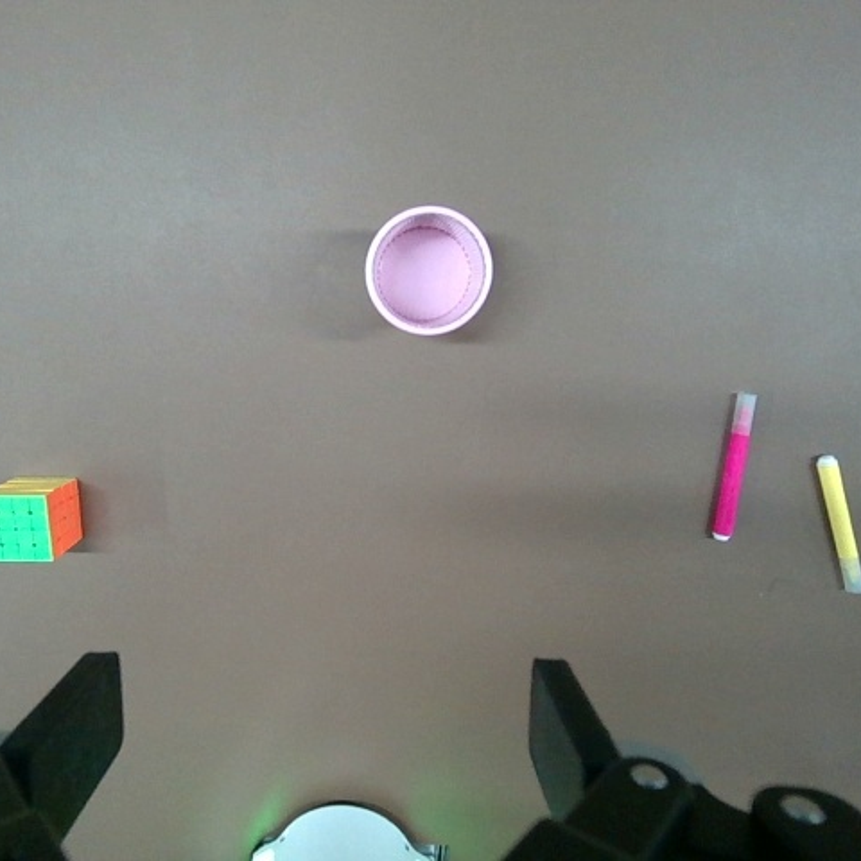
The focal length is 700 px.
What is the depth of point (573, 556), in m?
0.631
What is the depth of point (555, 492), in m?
0.620
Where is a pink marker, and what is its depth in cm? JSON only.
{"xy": [732, 467], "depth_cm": 60.4}
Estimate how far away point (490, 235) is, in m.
0.578
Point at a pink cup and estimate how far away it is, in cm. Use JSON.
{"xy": [431, 273], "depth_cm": 57.8}
